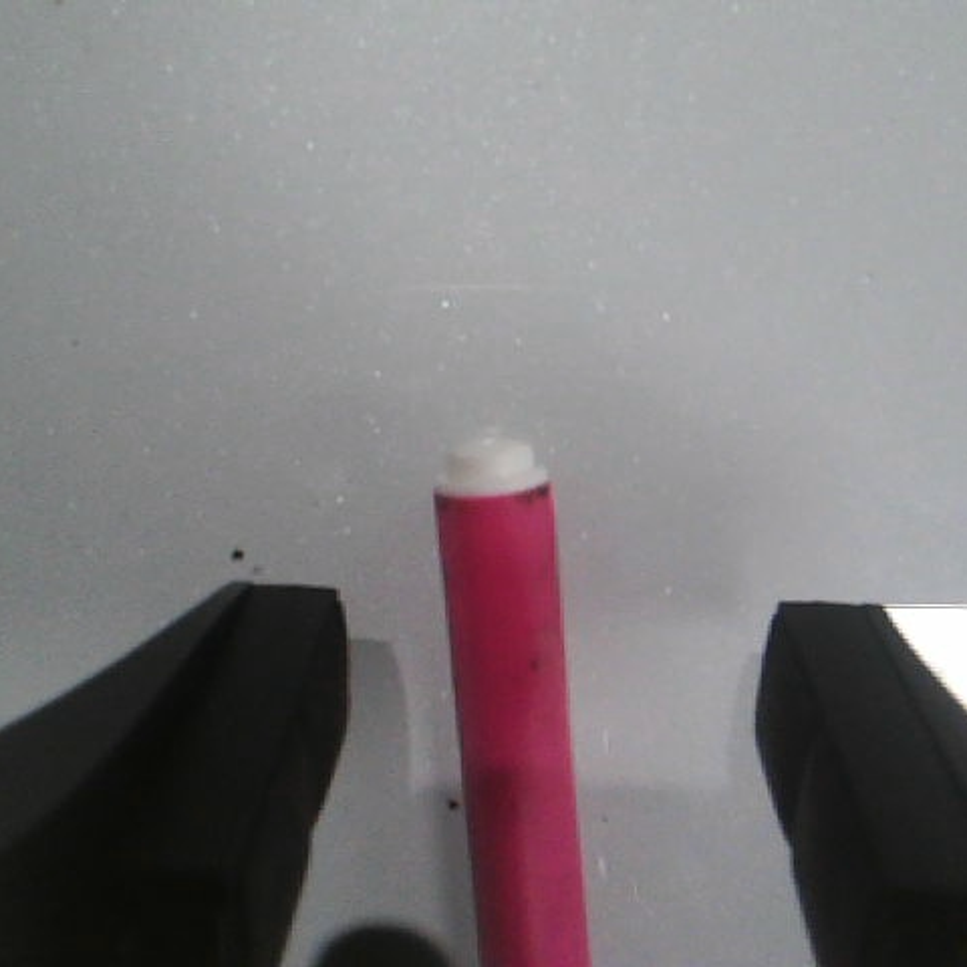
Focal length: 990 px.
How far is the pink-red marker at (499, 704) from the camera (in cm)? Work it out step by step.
Physical size ≈ 1.6 cm
Edges: (456, 708), (568, 699)
Size in the image = √((568 - 456)² + (708 - 699)²) = 112 px
Depth = focal length · physical size / size in the image = 990 · 1.6 / 112 = 14.1 cm
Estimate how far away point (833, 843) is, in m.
0.087
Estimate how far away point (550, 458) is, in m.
0.143
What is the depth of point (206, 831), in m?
0.075
